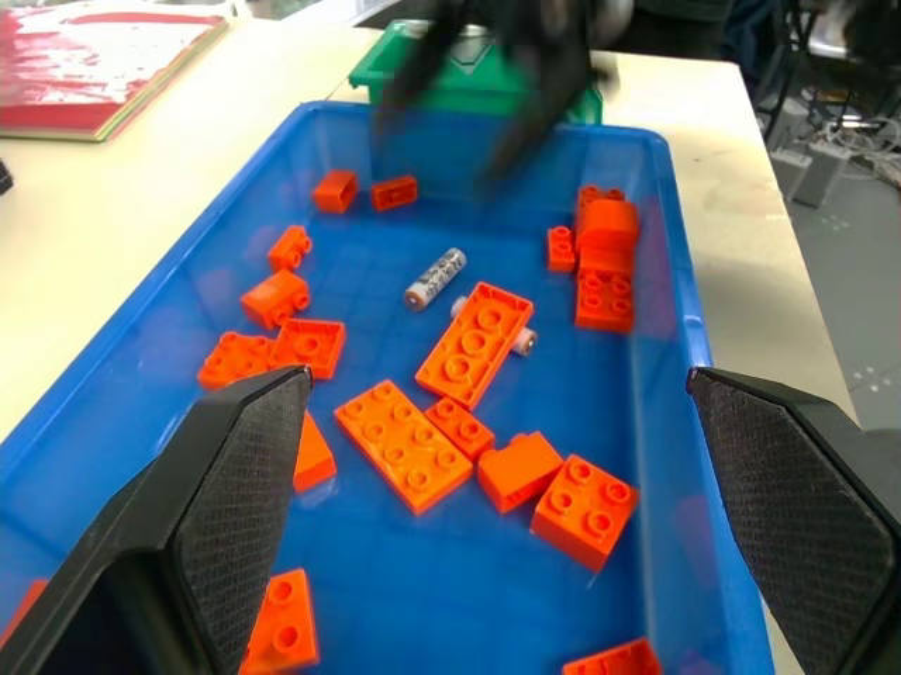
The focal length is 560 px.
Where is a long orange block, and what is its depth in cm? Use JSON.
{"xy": [475, 342], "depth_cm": 26.9}
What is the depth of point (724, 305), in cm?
31.8
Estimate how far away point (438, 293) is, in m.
0.31
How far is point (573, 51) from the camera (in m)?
0.20
